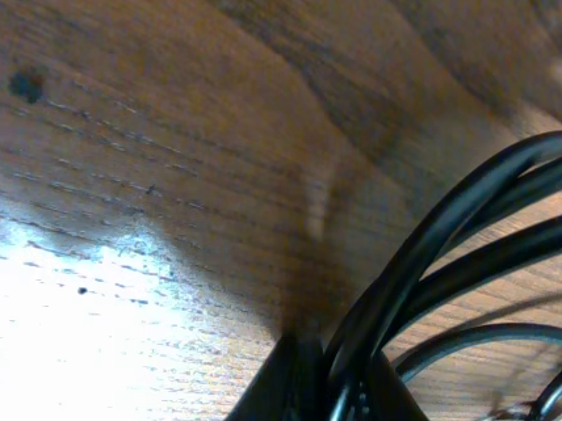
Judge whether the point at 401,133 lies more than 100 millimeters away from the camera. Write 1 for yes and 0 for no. 0
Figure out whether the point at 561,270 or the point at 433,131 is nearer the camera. point at 433,131
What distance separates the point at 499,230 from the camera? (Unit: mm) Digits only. 88
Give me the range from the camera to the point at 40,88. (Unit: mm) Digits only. 54
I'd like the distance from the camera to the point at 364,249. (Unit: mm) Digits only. 83
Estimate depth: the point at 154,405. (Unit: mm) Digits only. 98
